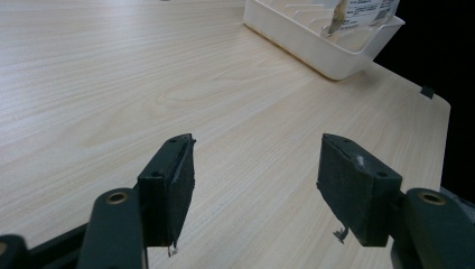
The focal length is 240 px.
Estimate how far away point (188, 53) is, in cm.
32.3
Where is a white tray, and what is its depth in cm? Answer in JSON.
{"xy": [287, 20], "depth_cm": 37.1}
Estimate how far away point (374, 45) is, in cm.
34.7
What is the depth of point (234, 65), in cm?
33.3
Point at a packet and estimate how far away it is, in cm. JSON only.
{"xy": [356, 14], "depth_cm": 33.3}
